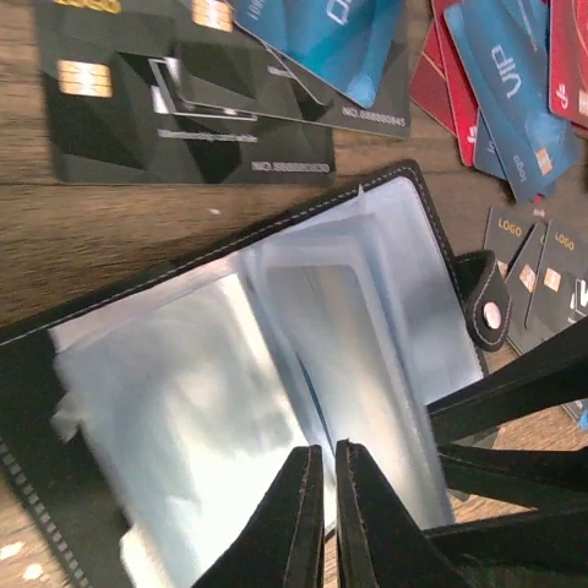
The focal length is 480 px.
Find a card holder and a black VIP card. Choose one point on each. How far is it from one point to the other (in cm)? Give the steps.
Card holder: at (181, 391), depth ≈ 12.9 cm
Black VIP card: at (119, 128), depth ≈ 12.9 cm
Gap across the image ≈ 7.3 cm
Depth gap = 12.9 − 12.9 = 0.0 cm
Straight-line distance = √(gap across the image² + depth gap²) = √(7.3² + 0.0²) = 7.3 cm
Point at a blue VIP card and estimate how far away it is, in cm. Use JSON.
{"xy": [339, 39], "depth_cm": 16.1}
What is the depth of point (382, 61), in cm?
17.1
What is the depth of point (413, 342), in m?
0.180
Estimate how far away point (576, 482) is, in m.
0.137
